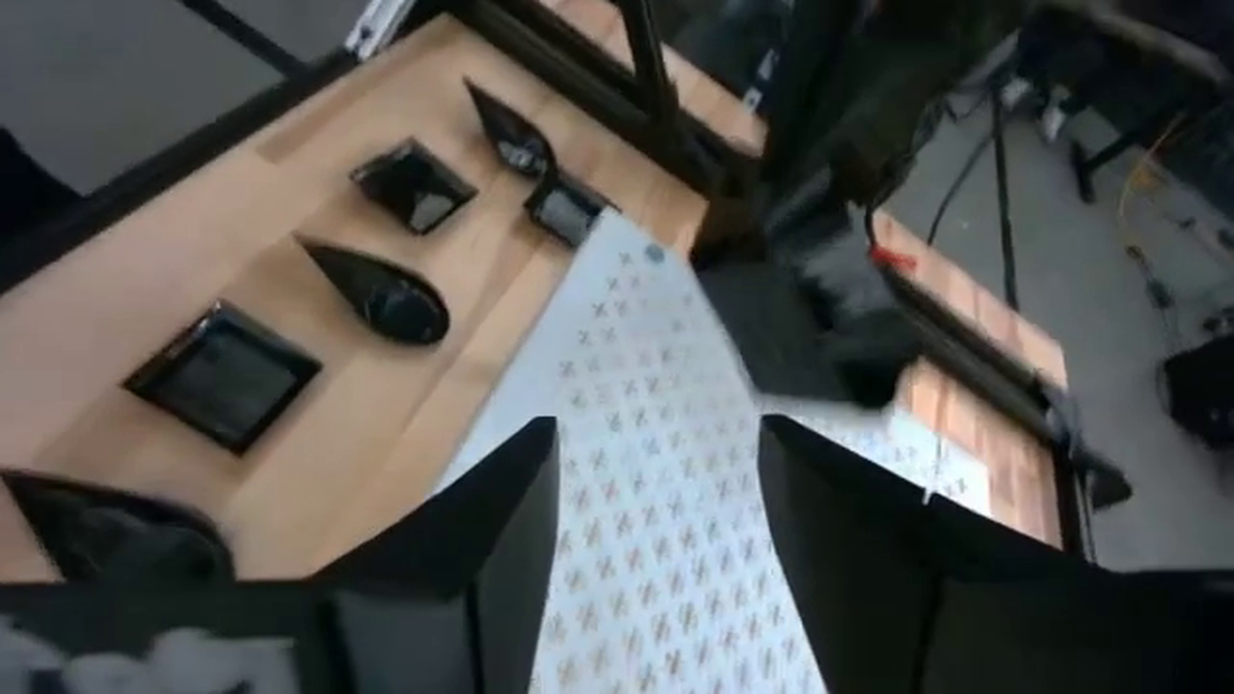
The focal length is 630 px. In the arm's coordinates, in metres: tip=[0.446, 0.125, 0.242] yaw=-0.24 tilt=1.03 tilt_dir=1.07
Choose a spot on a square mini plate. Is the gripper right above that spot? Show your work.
Square mini plate: pixel (228, 374)
Spot straight below the gripper: (424, 664)
Gap right in the image ≈ -0.120 m
Gap up in the image ≈ 0.118 m
Image right, in the arm's axes = (cos(yaw), sin(yaw)) = (cos(-0.24), sin(-0.24)) = (0.971, -0.238)
Image up, in the arm's axes = (-sin(yaw), cos(yaw)) = (0.238, 0.971)
Move = gap right × image right + gap up × image up = -0.120 × (0.971, -0.238) + 0.118 × (0.238, 0.971) = (-0.088, 0.143) m
New position = tip + move = (0.446, 0.125) + (-0.088, 0.143) = (0.358, 0.268) m
Distance to move = √((-0.088)² + 0.143²) = 0.168 m
Lined up (within 0.02 m)? 0.168 ≥ 0.02, so no
